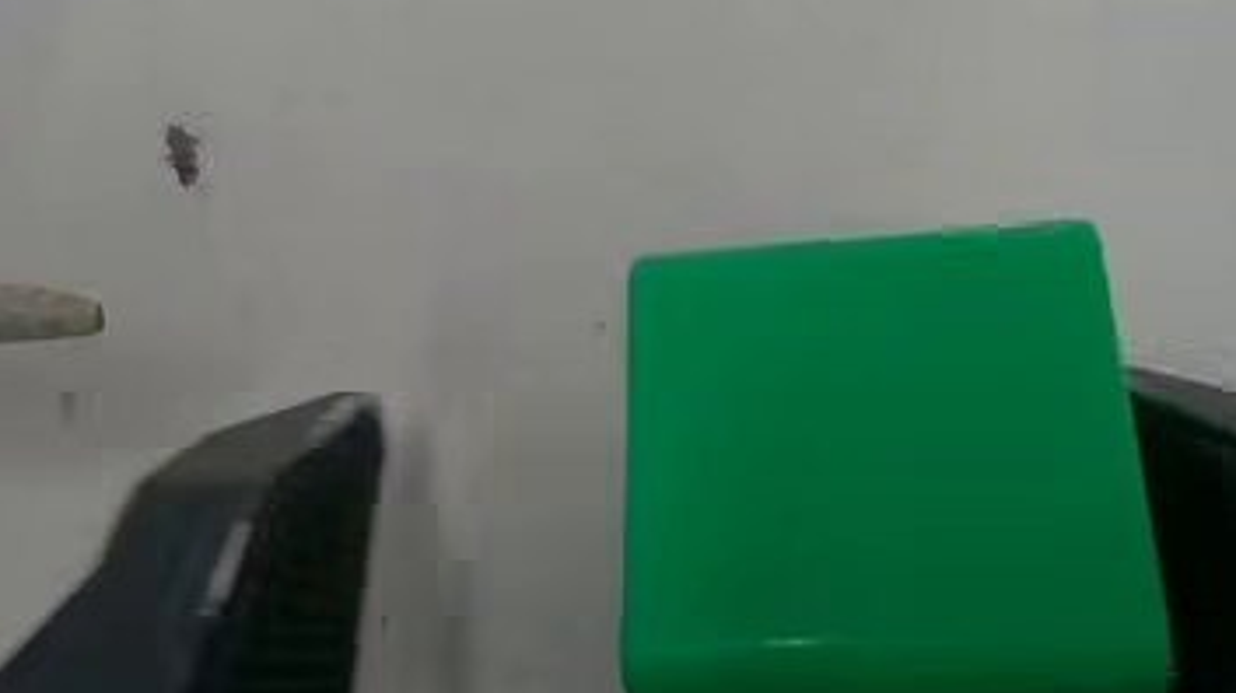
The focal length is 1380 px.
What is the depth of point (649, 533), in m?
0.08
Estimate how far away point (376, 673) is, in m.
0.10
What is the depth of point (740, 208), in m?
0.12
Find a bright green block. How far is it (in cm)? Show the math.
Pixel: (891, 589)
Opposite edges: (627, 517), (1141, 502)
Size in the image = √((1141 - 627)² + (517 - 502)²) = 514 px
Actual size ≈ 2.9 cm
Depth = focal length × actual size / size in the image = 1380 × 2.9 / 514 = 7.8 cm
